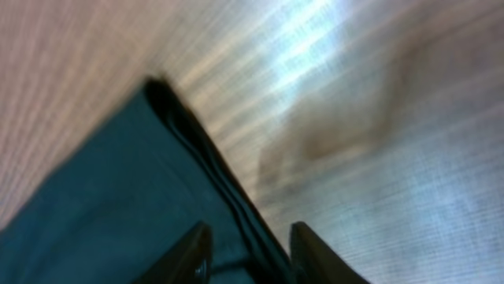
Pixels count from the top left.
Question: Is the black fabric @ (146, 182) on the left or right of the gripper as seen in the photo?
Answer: Left.

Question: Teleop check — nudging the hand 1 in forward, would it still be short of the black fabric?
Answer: Yes.

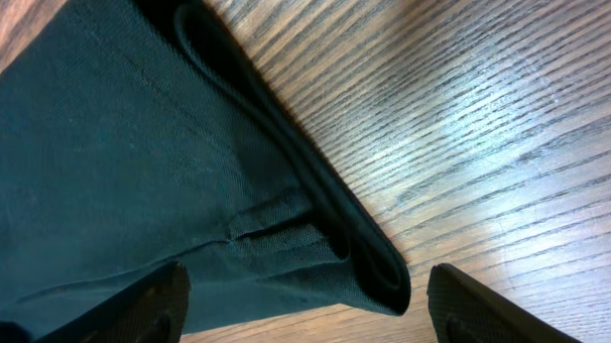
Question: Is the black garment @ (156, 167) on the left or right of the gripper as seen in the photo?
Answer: Left.

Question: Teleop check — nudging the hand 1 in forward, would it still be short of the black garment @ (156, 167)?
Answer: Yes.

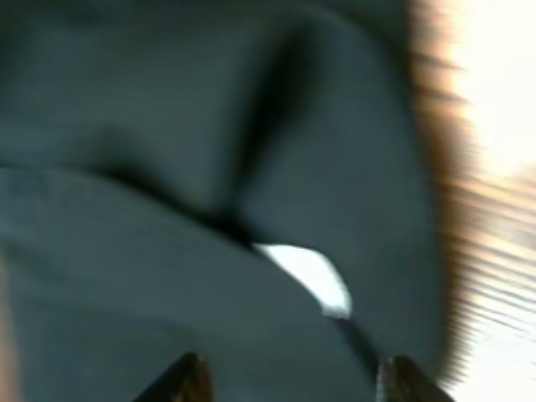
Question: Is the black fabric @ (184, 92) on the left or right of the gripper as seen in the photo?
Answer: Left.

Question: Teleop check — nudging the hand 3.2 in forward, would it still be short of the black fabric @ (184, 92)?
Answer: Yes.

